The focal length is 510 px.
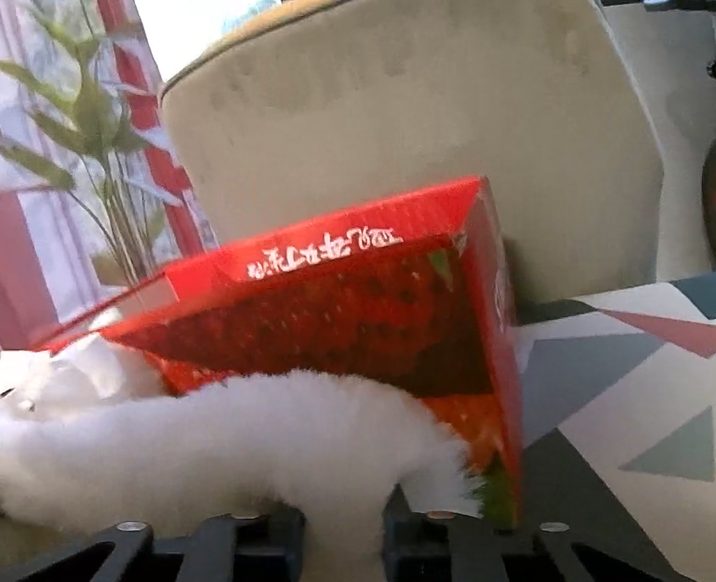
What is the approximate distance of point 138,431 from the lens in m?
0.123

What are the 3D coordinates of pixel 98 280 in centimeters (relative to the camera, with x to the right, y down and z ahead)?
(-38.9, -2.6, 71.9)

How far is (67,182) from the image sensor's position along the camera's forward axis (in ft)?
2.262

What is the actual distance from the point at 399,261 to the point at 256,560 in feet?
0.378

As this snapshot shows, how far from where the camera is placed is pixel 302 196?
1.528ft

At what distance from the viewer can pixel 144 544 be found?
2.88 inches

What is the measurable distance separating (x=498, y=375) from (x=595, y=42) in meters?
0.322

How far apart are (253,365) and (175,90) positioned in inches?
13.28

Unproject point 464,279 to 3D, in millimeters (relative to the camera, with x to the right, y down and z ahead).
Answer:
(35, -4, 171)

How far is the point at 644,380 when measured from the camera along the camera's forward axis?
27.5 centimetres

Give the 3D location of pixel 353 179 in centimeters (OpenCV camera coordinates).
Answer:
(-0.4, -9.6, 44.3)

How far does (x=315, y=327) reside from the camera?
19.1cm

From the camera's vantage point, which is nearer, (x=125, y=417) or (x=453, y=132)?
(x=125, y=417)

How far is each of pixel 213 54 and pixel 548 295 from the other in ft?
1.221

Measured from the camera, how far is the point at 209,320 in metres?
0.203

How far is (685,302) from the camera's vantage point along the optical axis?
36.1cm

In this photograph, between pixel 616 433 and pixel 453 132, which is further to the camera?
pixel 453 132

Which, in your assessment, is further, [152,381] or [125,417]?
[152,381]

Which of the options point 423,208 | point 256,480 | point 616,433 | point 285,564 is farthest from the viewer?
point 423,208

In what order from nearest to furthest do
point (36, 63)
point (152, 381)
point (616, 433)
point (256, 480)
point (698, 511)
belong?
point (256, 480) → point (698, 511) → point (152, 381) → point (616, 433) → point (36, 63)

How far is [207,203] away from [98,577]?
49.3cm

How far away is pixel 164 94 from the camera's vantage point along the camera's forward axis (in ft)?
1.460

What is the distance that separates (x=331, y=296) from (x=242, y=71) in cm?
30.2
